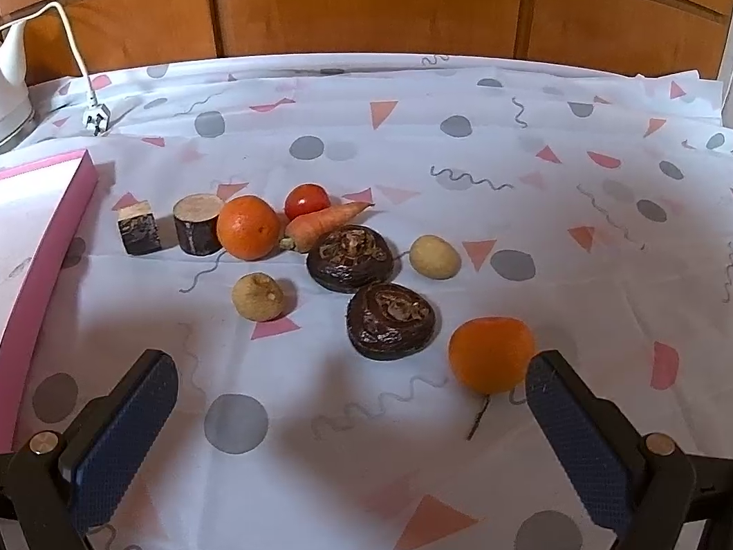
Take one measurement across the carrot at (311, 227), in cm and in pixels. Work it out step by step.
True size ≈ 5.2 cm
Edges: (284, 246), (351, 201)
Size in pixels = √((351 - 284)² + (246 - 201)²) = 81 px
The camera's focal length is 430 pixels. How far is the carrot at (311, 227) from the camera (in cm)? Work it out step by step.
Distance from the camera = focal length × true size / size in pixels = 430 × 5.2 / 81 = 27.6 cm
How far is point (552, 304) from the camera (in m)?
0.22
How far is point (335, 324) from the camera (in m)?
0.22
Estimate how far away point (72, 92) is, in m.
0.47
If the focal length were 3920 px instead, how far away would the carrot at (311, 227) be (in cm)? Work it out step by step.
Distance from the camera = focal length × true size / size in pixels = 3920 × 5.2 / 81 = 251.7 cm
